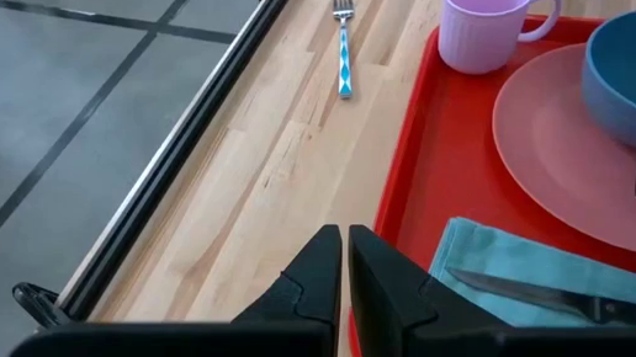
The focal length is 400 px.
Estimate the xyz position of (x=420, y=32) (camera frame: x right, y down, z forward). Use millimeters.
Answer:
(135, -192, 524)

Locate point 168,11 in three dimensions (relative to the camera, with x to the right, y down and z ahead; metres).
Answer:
(-0.834, -0.930, 2.196)

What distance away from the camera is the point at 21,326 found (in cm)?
131.2

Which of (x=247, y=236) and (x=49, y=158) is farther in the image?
(x=49, y=158)

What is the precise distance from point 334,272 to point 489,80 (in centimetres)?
44.9

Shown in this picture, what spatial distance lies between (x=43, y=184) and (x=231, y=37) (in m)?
1.072

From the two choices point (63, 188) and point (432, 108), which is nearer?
point (432, 108)

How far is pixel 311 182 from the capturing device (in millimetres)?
426

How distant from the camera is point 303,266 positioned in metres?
0.079

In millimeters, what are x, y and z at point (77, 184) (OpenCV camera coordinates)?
(-990, 23, 1615)

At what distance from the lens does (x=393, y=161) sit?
15.79 inches

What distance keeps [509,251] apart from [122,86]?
77.86 inches

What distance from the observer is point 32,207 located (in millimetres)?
1583

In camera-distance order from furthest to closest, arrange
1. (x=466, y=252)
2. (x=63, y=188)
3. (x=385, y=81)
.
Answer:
1. (x=63, y=188)
2. (x=385, y=81)
3. (x=466, y=252)

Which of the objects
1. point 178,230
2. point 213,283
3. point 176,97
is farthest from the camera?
point 176,97

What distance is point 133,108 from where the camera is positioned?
1.803 m

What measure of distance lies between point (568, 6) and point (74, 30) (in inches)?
99.08

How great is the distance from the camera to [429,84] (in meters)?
0.457

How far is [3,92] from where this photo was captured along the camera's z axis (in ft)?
6.651

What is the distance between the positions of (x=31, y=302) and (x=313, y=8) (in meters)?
0.502

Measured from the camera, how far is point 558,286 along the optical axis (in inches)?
12.83

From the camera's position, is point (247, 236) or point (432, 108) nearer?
point (247, 236)

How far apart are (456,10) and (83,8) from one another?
2645 mm
